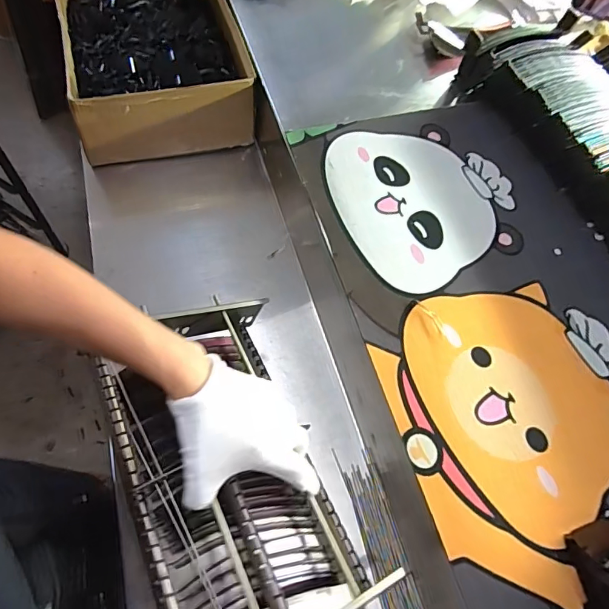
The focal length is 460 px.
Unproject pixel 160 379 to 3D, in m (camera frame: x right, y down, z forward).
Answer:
(-0.117, 0.058, 0.368)

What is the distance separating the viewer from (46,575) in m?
0.411

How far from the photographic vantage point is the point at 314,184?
23.05 inches

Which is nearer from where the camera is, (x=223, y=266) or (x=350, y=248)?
(x=350, y=248)

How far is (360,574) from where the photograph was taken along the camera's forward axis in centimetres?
45.2

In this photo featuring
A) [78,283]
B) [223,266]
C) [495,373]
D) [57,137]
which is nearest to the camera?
[78,283]

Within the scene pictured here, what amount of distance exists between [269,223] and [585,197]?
0.423 metres

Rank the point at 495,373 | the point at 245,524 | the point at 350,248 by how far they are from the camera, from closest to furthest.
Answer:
the point at 245,524, the point at 495,373, the point at 350,248

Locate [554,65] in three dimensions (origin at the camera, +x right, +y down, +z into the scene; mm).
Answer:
(349, -339, 660)

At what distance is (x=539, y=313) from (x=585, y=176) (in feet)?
0.641

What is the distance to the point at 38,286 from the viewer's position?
1.095ft

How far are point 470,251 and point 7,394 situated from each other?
1314 mm

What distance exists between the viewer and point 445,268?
547 mm

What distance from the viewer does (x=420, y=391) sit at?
484mm

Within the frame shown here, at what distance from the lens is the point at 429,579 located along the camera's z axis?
0.523 metres

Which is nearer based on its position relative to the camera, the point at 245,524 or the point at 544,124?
the point at 245,524

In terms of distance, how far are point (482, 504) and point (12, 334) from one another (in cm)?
136.2

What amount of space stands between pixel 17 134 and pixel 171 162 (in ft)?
4.218

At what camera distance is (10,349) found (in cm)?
132.6

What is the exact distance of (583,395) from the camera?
1.625 ft

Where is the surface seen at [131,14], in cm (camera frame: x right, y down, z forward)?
(-30.5, -50.8, 75.5)

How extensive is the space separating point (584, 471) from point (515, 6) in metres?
0.734

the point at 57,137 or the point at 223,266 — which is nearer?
the point at 223,266
